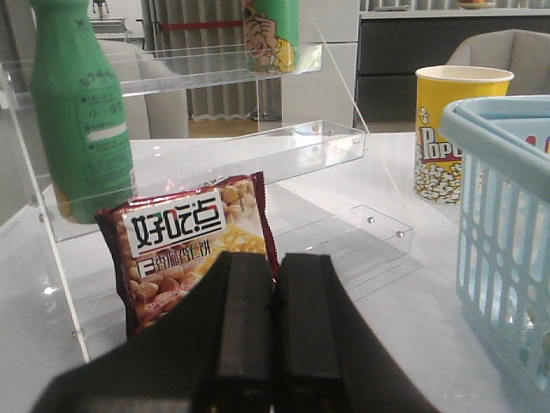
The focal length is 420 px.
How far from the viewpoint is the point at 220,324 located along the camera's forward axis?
0.082 meters

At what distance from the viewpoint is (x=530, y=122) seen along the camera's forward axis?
37.2 centimetres

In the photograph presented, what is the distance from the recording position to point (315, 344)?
0.252 ft

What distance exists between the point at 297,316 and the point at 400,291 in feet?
1.213

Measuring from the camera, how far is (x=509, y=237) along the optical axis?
0.947 feet

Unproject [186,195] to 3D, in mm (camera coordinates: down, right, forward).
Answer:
(7, -72, 341)

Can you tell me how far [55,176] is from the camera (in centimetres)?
34.0

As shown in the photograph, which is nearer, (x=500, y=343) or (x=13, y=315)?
(x=500, y=343)

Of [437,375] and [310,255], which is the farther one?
[437,375]

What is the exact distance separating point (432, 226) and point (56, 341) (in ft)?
1.436

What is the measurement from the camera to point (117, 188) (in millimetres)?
349

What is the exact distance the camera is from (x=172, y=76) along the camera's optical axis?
424 mm

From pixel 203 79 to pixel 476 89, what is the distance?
1.088ft

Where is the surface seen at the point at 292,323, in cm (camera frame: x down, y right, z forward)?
(2.7, 0.3, 8.3)

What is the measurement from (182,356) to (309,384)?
2.1 centimetres

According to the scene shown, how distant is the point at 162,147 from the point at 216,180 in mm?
541

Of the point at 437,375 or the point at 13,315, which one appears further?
the point at 13,315

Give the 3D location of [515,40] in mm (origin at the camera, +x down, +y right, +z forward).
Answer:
(-549, 898, 1593)

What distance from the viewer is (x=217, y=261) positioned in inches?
4.36

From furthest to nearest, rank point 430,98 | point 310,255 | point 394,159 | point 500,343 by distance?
point 394,159 > point 430,98 > point 500,343 > point 310,255

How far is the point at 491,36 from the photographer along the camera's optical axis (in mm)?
1612

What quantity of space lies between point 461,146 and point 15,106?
343 mm

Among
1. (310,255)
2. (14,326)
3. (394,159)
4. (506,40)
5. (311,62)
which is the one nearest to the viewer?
(310,255)
